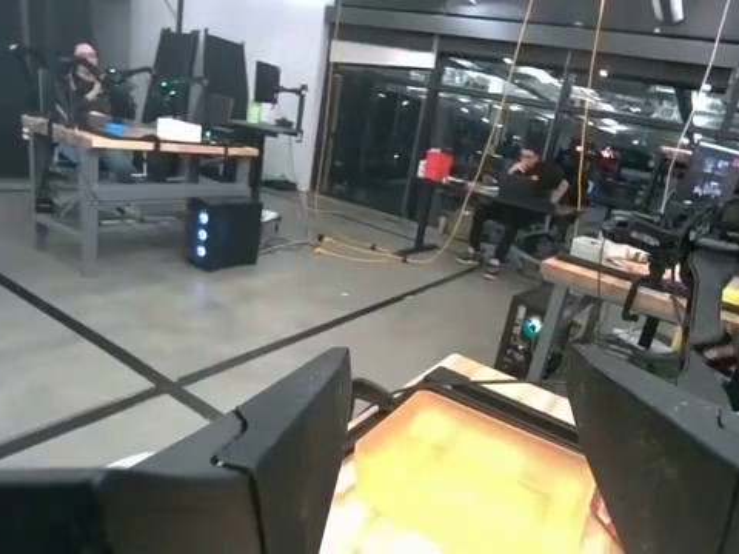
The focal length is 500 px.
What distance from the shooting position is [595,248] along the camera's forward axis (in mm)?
2101

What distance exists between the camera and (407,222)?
5693mm

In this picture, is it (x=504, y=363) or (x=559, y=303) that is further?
(x=504, y=363)

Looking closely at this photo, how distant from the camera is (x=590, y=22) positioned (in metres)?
4.326

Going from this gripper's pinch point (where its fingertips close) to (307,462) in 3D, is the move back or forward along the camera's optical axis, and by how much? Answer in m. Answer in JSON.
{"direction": "back", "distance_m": 0.032}

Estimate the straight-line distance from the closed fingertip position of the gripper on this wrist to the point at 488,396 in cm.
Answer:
76.1

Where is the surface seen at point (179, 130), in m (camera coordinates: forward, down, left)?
(3.657, -1.033, 1.323)

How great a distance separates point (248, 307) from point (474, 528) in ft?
9.504

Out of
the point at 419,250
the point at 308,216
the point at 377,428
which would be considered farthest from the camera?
the point at 308,216

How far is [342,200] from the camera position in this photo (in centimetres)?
604.5

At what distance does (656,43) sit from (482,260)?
246.9 centimetres

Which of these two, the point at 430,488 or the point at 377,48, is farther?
the point at 377,48

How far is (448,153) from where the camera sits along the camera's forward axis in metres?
5.109

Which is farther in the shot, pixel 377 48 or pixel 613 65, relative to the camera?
pixel 377 48

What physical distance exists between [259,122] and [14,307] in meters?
2.350

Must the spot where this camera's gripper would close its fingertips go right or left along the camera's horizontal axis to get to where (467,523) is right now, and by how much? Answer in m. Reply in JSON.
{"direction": "right", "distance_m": 0.091}

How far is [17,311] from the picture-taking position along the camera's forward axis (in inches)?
109.81

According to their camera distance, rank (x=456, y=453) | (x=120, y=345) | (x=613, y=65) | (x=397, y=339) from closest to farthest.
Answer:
(x=456, y=453)
(x=120, y=345)
(x=397, y=339)
(x=613, y=65)

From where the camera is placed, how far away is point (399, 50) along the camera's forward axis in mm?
5365

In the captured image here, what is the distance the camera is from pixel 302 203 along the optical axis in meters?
6.218

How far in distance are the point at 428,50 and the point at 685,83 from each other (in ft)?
8.238

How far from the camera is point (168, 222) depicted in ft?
13.649

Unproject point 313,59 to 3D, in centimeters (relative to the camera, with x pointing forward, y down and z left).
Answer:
(567.4, -243.5, 61.4)

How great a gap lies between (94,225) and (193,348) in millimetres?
1318

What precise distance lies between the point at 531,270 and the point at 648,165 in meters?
1.414

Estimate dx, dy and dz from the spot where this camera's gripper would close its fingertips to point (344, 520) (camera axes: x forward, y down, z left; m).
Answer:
(0.438, 0.247, 0.048)

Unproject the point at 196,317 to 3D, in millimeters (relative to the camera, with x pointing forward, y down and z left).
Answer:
(3044, 241, 1007)
